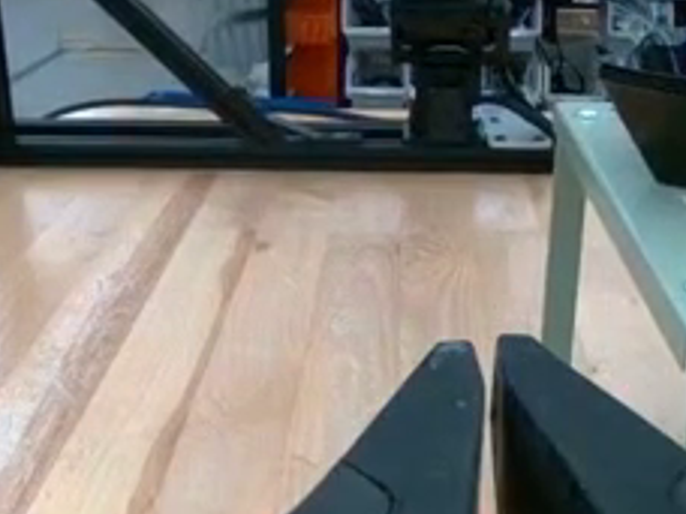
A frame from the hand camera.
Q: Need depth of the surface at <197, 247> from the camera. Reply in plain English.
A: It's 62.6 cm away.
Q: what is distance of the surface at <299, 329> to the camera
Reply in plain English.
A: Its depth is about 51.9 cm.
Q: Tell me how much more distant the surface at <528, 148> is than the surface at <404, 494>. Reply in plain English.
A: The gap is 68.6 cm.
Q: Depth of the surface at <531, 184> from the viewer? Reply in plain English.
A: It's roughly 73.4 cm from the lens.
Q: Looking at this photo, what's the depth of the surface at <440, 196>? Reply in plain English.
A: It's roughly 70.8 cm from the lens.
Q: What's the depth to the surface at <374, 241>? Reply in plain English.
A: It's 62.9 cm away.
